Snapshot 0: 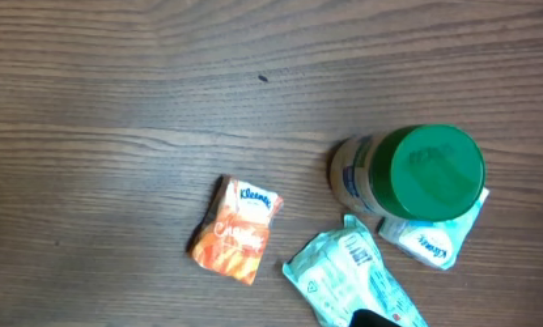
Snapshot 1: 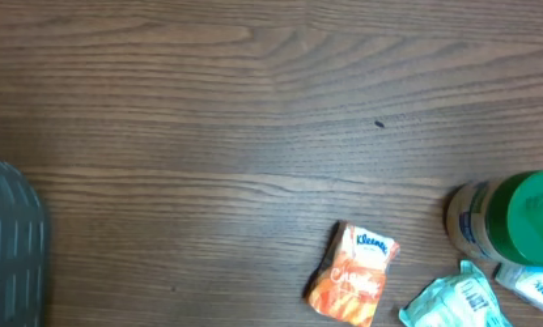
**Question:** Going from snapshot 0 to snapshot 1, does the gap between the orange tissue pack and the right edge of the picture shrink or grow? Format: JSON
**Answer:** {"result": "shrink"}

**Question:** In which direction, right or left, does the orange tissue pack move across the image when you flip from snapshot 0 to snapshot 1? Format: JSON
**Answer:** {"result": "right"}

